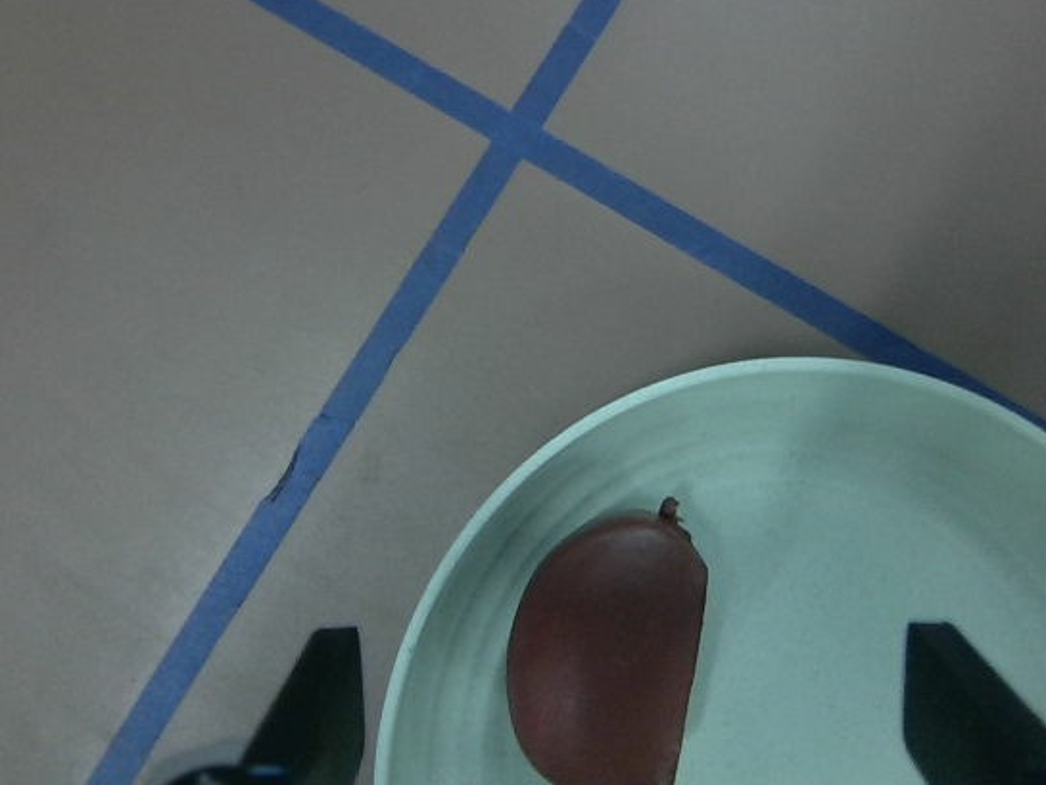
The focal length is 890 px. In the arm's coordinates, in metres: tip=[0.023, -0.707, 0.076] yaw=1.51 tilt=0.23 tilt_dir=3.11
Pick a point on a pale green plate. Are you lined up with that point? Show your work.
Pale green plate: pixel (862, 498)
Going straight down, the gripper lands at: (617, 612)
Gap right in the image ~ 0.066 m
Gap up in the image ~ 0.021 m
Image right, in the arm's axes = (cos(yaw), sin(yaw)) = (cos(1.51), sin(1.51)) = (0.061, 0.998)
Image up, in the arm's axes = (-sin(yaw), cos(yaw)) = (-0.998, 0.061)
Move = gap right * image right + gap up * image up = 0.066 * (0.061, 0.998) + 0.021 * (-0.998, 0.061) = (-0.017, 0.067) m
New position = tip + move = (0.023, -0.707) + (-0.017, 0.067) = (0.006, -0.640) m
Distance to move = sqrt((-0.017)**2 + 0.067**2) = 0.069 m
Lined up (within 0.02 m)? 0.069 >= 0.02, so no
